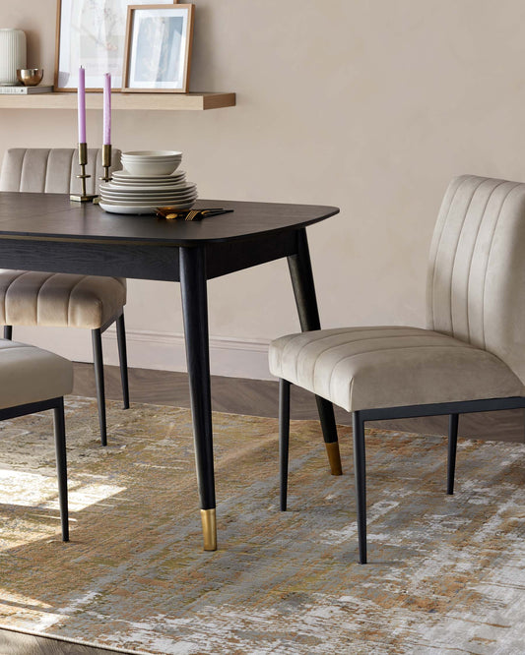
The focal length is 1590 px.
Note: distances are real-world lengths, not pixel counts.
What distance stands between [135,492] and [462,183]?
1264 millimetres

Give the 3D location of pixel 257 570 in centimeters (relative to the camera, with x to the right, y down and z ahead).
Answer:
(-1, 57, 372)

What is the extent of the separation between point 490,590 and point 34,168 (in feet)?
9.18

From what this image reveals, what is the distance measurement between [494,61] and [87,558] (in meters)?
2.76

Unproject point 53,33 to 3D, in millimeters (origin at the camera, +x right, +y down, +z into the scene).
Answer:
(-901, -1269, 6869)

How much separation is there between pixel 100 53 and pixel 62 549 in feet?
10.6

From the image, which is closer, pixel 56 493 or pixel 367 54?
pixel 56 493

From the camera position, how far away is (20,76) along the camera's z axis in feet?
22.0

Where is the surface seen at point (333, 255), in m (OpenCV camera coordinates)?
(0.28, -0.29, 6.38)

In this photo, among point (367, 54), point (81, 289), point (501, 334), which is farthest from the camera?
point (367, 54)

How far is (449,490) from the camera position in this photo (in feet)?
14.6

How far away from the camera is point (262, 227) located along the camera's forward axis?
4028 mm

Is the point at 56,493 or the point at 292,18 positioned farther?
the point at 292,18

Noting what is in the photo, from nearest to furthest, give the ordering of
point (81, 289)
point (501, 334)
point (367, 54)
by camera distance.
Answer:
point (501, 334), point (81, 289), point (367, 54)

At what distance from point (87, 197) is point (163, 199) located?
0.58m

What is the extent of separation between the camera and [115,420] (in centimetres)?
562

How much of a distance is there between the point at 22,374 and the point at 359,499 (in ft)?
2.77

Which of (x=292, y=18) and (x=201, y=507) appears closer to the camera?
(x=201, y=507)

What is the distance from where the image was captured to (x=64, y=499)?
395 centimetres

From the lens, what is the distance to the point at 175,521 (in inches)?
165

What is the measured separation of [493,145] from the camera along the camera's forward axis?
5857 millimetres

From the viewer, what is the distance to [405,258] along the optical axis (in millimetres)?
6190

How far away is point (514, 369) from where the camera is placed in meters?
3.88
